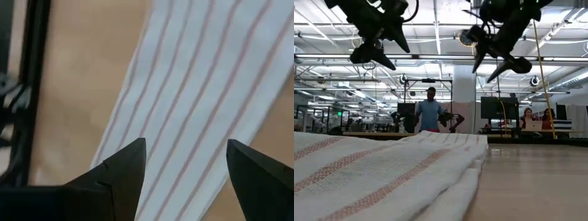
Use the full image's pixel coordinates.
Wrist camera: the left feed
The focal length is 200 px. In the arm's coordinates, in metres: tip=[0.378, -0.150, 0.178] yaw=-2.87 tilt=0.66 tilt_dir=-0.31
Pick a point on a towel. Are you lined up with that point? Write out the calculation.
Towel: at (217, 80)
Where the gripper would land, going straight down: (251, 123)
Error right in the picture ≈ -0.046 m
Error up in the picture ≈ 0.058 m
Picture right, in the arm's axes = (cos(yaw), sin(yaw)) = (cos(-2.87), sin(-2.87)) = (-0.963, -0.268)
Picture up, in the arm's axes = (-sin(yaw), cos(yaw)) = (0.268, -0.963)
Move = error right × picture right + error up × picture up = -0.046 × (-0.963, -0.268) + 0.058 × (0.268, -0.963) = (0.060, -0.044) m
Goal = tip + move = (0.378, -0.150) + (0.060, -0.044) = (0.438, -0.194) m
Length of the move = √(0.060² + (-0.044)²) = 0.074 m
Lined up (within 0.02 m)? 0.074 ≥ 0.02, so no
